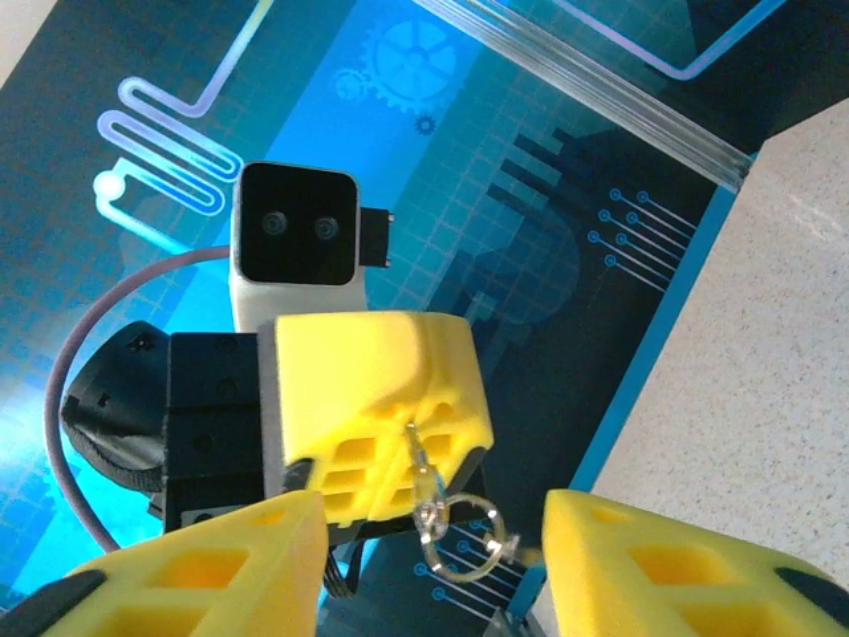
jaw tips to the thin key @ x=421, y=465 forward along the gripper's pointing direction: 0.9 in
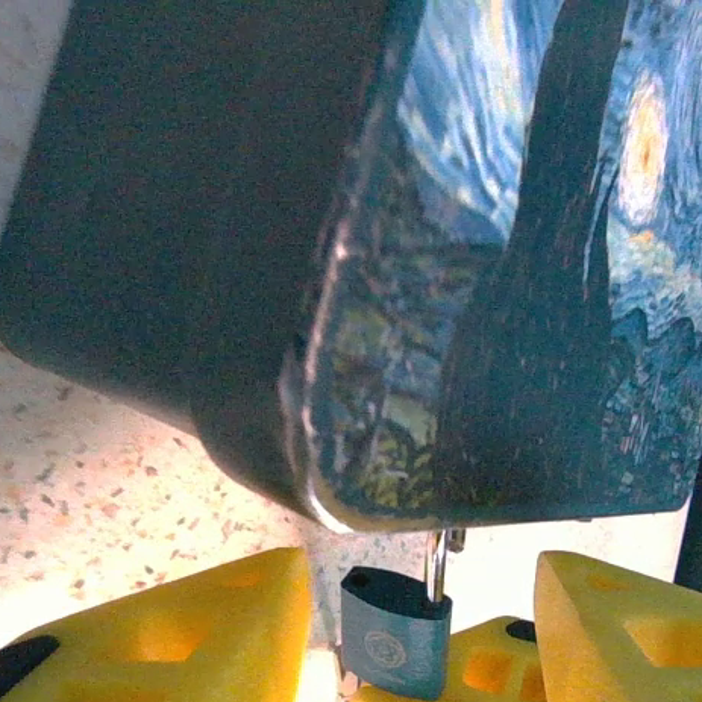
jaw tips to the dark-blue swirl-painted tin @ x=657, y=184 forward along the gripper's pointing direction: 1.4 in
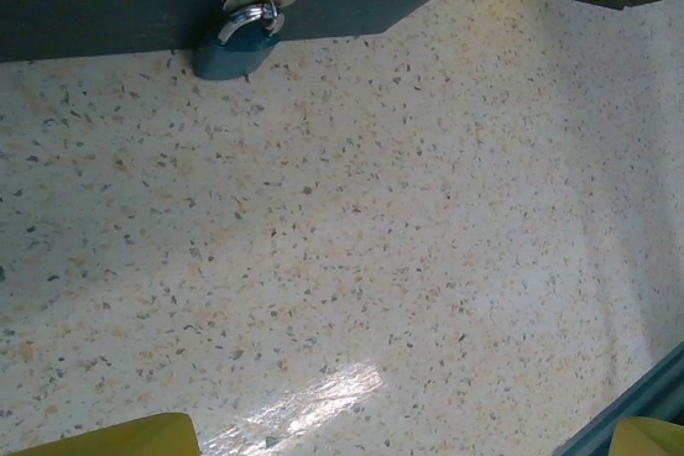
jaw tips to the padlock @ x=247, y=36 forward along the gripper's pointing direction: 4.0 in
